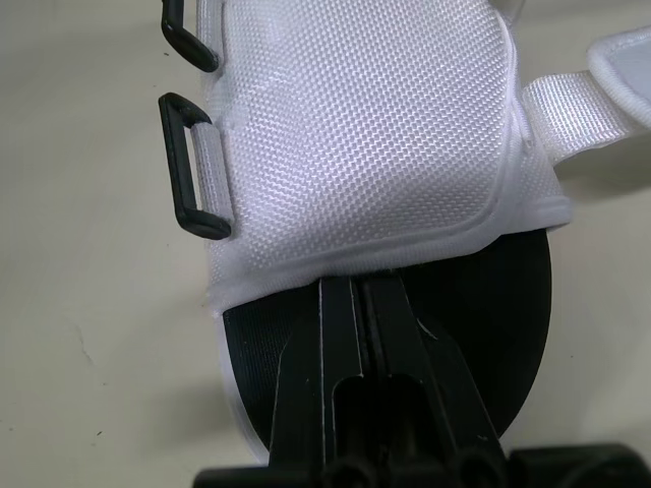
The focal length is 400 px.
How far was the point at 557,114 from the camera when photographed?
0.117 m

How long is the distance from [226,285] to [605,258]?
11.0 cm

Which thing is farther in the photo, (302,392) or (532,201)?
(532,201)

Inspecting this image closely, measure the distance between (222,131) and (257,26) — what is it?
0.098 ft

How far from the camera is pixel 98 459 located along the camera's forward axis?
96 millimetres

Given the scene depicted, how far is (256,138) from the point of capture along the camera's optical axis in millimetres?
98

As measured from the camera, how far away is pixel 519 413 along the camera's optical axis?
0.098 metres

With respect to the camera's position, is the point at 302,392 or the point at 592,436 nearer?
the point at 302,392

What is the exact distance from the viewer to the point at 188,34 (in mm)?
98

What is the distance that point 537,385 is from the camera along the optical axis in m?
0.101

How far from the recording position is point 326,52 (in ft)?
0.321

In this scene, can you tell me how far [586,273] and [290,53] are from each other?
0.104 meters

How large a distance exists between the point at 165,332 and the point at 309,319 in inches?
1.92

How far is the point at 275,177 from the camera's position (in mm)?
93

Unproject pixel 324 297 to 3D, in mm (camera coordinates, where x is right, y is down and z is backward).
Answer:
(-1, 10, -79)

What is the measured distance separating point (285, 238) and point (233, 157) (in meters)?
0.027

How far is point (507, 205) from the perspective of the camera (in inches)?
3.69

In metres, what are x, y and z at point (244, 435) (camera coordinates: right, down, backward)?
(-0.021, 0.046, -0.096)

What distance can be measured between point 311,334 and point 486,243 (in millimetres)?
49

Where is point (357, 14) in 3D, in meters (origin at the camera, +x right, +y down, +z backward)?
(0.007, -0.059, -0.098)
